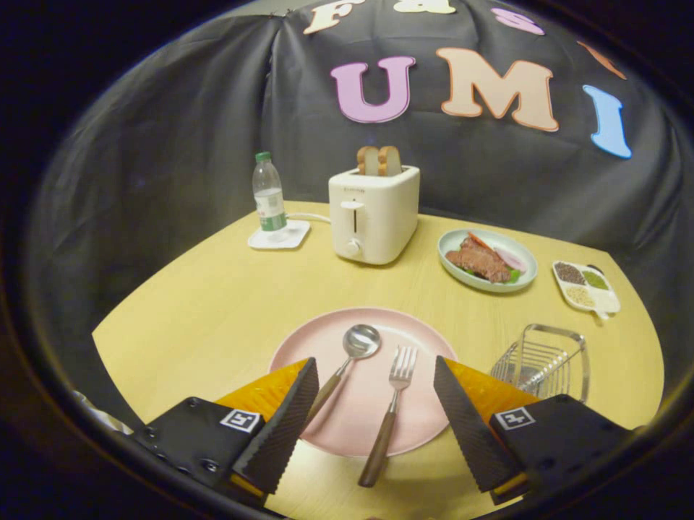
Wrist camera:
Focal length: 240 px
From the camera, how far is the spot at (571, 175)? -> about 0.381 metres
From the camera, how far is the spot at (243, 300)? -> about 0.373 metres
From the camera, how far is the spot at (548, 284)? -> about 0.321 metres
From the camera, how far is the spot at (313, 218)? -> about 0.660 metres
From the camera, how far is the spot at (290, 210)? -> about 0.742 metres
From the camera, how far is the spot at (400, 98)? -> about 0.531 metres
